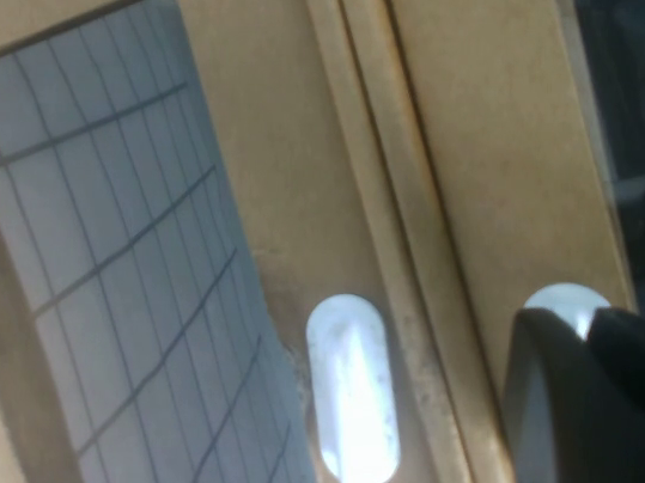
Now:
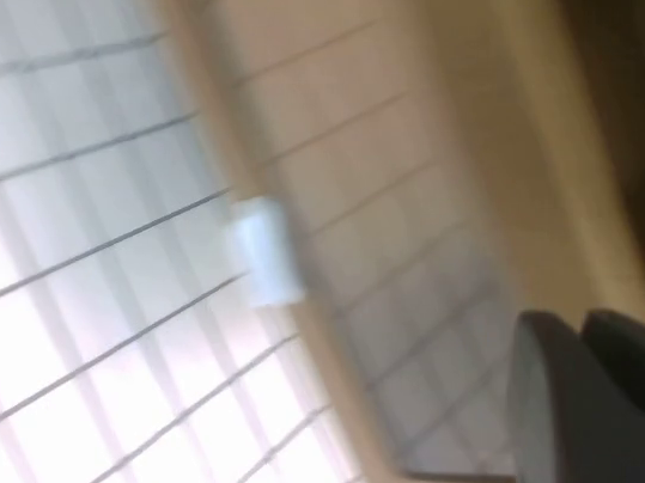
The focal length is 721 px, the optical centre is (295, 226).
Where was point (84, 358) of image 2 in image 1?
out of view
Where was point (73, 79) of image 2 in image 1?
out of view
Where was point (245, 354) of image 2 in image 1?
out of view
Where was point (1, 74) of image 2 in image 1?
out of view
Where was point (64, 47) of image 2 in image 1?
out of view
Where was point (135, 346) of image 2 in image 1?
out of view
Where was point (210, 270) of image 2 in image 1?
out of view
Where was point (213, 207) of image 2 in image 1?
out of view
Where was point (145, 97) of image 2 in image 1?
out of view
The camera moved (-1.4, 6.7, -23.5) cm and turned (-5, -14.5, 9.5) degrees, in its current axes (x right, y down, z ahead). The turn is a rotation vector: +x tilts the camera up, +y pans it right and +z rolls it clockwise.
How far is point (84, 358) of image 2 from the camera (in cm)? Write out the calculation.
Same point in image 1: out of view, so can't triangulate
Depth by eye ~ 35.3 cm
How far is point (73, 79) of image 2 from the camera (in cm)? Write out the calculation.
Same point in image 1: out of view, so can't triangulate
Depth by eye ~ 38.8 cm
